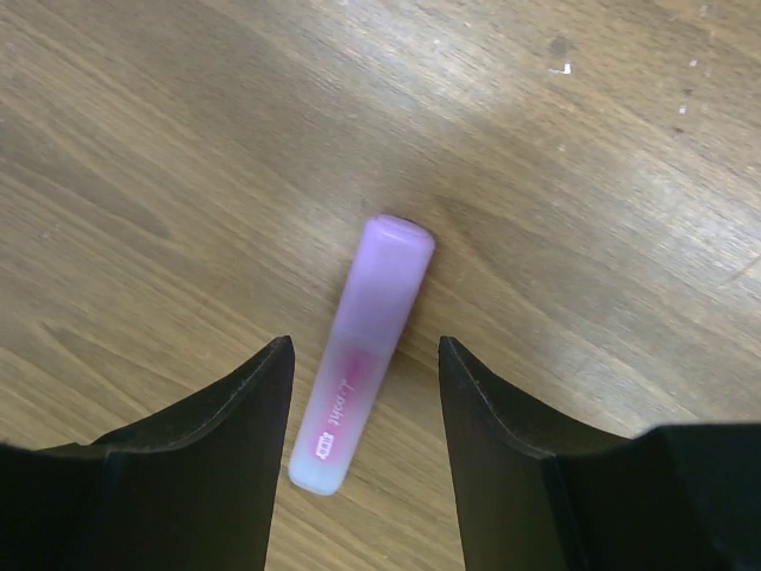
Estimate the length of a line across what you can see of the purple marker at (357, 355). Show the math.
Real size ≈ 2.2 cm
Endpoints: (327, 345), (387, 366)
Size in pixels = √((387 − 327)² + (366 − 345)²) = 64 px
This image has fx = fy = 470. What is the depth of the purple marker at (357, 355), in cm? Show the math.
Depth = focal length × real size / size in pixels = 470 × 2.2 / 64 = 16.2 cm
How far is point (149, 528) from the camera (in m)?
0.061
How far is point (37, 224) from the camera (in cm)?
19.2
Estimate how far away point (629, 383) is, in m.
0.167
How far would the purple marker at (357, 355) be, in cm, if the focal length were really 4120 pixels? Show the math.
Depth = focal length × real size / size in pixels = 4120 × 2.2 / 64 = 141.6 cm
